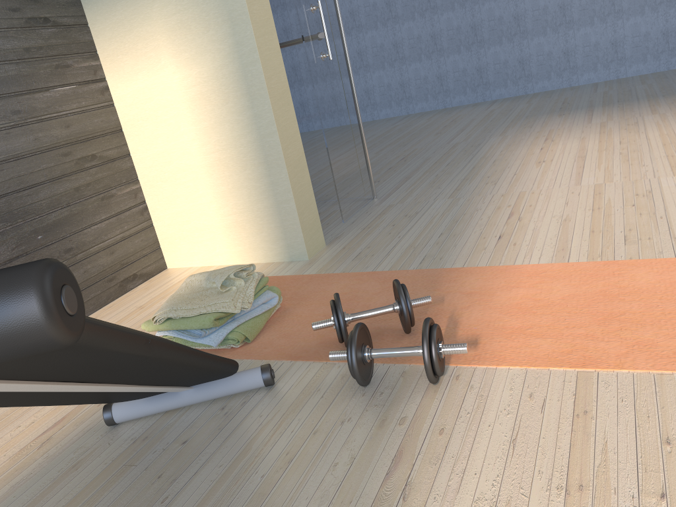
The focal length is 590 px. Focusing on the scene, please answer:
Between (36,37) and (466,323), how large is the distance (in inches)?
85.8

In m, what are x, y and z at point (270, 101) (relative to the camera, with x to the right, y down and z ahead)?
(-0.29, -0.67, 2.57)

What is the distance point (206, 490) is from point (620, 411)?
0.95m

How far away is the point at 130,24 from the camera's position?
107 inches

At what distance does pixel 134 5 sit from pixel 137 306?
4.49 ft

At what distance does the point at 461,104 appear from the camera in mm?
7412

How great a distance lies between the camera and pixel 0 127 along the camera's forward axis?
7.77 feet

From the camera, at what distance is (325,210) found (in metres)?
3.68

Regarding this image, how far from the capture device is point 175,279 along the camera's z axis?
2.96 m

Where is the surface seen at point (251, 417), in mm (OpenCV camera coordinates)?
(-235, 448, 1599)

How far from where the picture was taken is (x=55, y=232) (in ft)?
8.44

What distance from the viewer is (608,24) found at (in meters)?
6.46

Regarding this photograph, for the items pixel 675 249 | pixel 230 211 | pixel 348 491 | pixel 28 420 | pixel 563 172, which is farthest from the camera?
pixel 563 172

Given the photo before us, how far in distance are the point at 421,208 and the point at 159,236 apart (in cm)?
143

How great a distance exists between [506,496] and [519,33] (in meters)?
6.71

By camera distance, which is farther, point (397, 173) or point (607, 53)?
point (607, 53)

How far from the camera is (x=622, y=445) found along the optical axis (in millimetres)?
1202

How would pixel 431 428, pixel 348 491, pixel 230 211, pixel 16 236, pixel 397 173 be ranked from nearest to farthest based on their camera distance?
1. pixel 348 491
2. pixel 431 428
3. pixel 16 236
4. pixel 230 211
5. pixel 397 173

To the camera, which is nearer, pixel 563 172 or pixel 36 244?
pixel 36 244

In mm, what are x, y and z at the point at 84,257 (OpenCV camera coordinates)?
(-1172, 17, 2710)

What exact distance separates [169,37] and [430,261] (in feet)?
5.06

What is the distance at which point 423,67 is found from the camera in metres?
7.43
